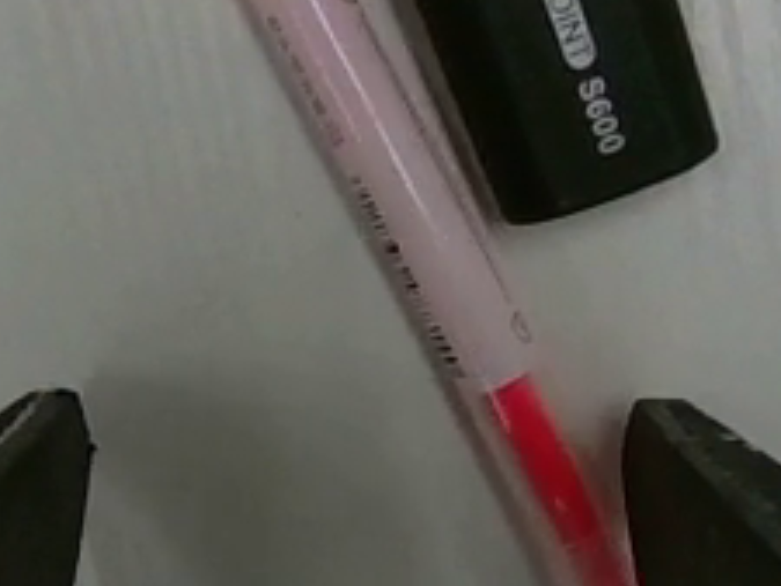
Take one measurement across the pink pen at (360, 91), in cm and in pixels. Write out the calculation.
True span ≈ 1.0 cm
Edges: (311, 118), (394, 74)
Span in pixels = √((394 − 311)² + (118 − 74)²) = 94 px
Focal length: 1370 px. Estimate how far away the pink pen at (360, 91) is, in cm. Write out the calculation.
Depth = focal length × true span / span in pixels = 1370 × 1.0 / 94 = 14.6 cm
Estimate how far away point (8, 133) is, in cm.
15.0
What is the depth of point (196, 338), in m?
0.152
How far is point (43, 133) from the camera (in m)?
0.150
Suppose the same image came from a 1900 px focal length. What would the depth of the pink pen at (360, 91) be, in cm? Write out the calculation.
Depth = focal length × true span / span in pixels = 1900 × 1.0 / 94 = 20.2 cm
